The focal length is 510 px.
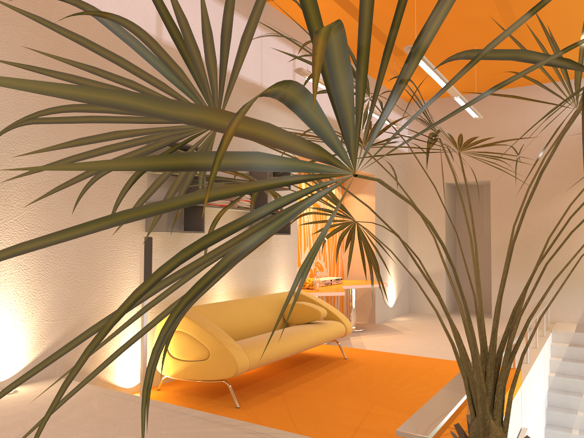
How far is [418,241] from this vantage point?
1023 cm

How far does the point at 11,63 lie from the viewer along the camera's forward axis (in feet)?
4.23

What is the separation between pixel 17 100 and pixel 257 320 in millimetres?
2896

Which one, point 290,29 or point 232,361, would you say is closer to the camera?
point 232,361

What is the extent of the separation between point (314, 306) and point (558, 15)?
4813mm

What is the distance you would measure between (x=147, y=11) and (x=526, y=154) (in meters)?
7.35

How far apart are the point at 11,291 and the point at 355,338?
16.8 feet

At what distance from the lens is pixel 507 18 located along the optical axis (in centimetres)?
649

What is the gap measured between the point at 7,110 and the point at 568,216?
870 cm

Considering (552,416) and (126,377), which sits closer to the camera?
(126,377)

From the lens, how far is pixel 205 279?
0.65 meters

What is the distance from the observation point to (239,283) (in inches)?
217

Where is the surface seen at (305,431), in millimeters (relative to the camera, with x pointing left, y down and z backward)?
(-95, 1439, -3426)

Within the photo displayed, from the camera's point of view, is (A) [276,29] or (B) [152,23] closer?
(B) [152,23]

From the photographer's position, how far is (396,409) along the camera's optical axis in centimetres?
389

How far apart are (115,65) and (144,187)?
1035 millimetres

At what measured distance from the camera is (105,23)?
129cm

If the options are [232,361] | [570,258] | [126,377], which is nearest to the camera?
[232,361]

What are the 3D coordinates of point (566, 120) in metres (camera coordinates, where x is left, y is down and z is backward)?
(-4.85, -1.75, -8.93)

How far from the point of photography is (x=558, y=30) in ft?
22.5

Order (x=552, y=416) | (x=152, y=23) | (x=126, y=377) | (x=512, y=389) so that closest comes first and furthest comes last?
1. (x=512, y=389)
2. (x=126, y=377)
3. (x=152, y=23)
4. (x=552, y=416)

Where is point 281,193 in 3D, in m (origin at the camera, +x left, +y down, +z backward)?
(0.13, -0.32, -6.28)

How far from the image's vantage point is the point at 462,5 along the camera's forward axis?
613cm
